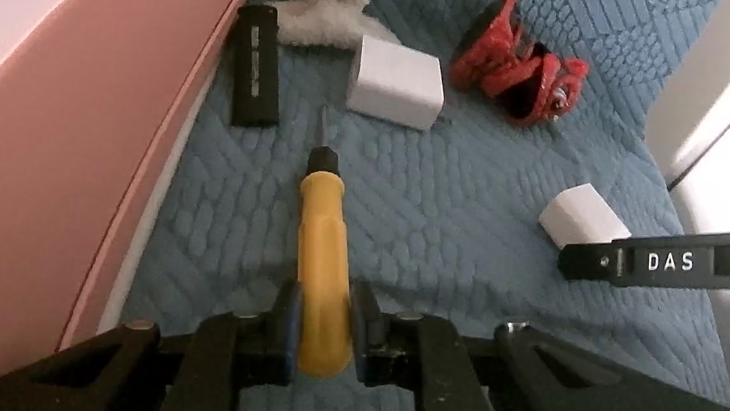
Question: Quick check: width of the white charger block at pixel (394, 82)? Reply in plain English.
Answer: Looks like 2.1 inches.

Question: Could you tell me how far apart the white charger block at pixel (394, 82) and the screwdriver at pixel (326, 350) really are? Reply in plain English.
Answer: Best guess: 6.6 inches.

